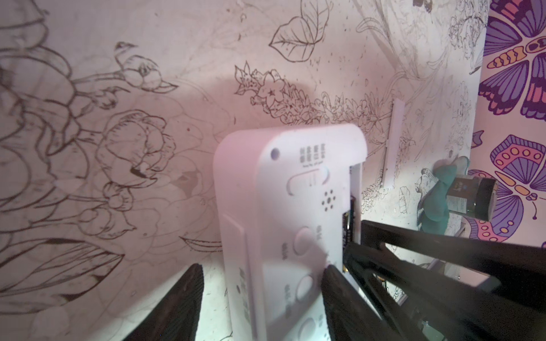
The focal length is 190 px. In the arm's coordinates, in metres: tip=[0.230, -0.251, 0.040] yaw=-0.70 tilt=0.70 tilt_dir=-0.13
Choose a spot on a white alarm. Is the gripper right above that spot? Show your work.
White alarm: at (295, 191)
Where the gripper would land: (263, 275)
Gap right in the picture ≈ 0.004 m
Gap up in the picture ≈ 0.042 m
Picture right, in the arm's axes = (cos(yaw), sin(yaw)) = (cos(-0.70), sin(-0.70)) = (0.765, -0.644)
Picture up, in the arm's axes = (-sin(yaw), cos(yaw)) = (0.644, 0.765)
Move = gap right * picture right + gap up * picture up = 0.004 * (0.765, -0.644) + 0.042 * (0.644, 0.765) = (0.030, 0.030) m
New position = tip + move = (0.230, -0.251) + (0.030, 0.030) = (0.260, -0.221) m
Length of the move = sqrt(0.030^2 + 0.030^2) = 0.042 m
Lined up (within 0.02 m)? 0.042 >= 0.02, so no
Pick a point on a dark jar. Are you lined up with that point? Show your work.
Dark jar: at (470, 197)
Where the gripper would land: (263, 275)
Gap right in the picture ≈ 0.410 m
Gap up in the picture ≈ -0.024 m, ignoring height (the point only appears above the landing spot because of the viewpoint)
Picture right, in the arm's axes = (cos(yaw), sin(yaw)) = (cos(-0.70), sin(-0.70)) = (0.765, -0.644)
Picture up, in the arm's axes = (-sin(yaw), cos(yaw)) = (0.644, 0.765)
Move = gap right * picture right + gap up * picture up = 0.410 * (0.765, -0.644) + (-0.024) * (0.644, 0.765) = (0.298, -0.282) m
New position = tip + move = (0.230, -0.251) + (0.298, -0.282) = (0.528, -0.533) m
Length of the move = sqrt(0.298^2 + (-0.282)^2) = 0.410 m
Lined up (within 0.02 m)? 0.410 >= 0.02, so no
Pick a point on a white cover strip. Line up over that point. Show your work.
White cover strip: at (394, 132)
Where the gripper would land: (263, 275)
Gap right in the picture ≈ 0.199 m
Gap up in the picture ≈ 0.072 m
Picture right, in the arm's axes = (cos(yaw), sin(yaw)) = (cos(-0.70), sin(-0.70)) = (0.765, -0.644)
Picture up, in the arm's axes = (-sin(yaw), cos(yaw)) = (0.644, 0.765)
Move = gap right * picture right + gap up * picture up = 0.199 * (0.765, -0.644) + 0.072 * (0.644, 0.765) = (0.199, -0.073) m
New position = tip + move = (0.230, -0.251) + (0.199, -0.073) = (0.429, -0.324) m
Length of the move = sqrt(0.199^2 + (-0.073)^2) = 0.212 m
Already lined up (within 0.02 m)? 0.212 >= 0.02, so no
